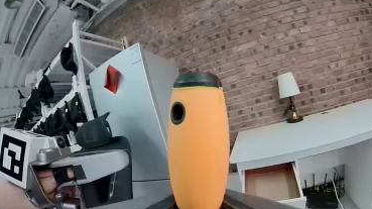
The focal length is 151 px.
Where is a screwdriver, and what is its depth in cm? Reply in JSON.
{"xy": [200, 158], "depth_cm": 6.9}
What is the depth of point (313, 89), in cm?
110.7
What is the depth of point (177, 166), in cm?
7.3
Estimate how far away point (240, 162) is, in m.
0.763
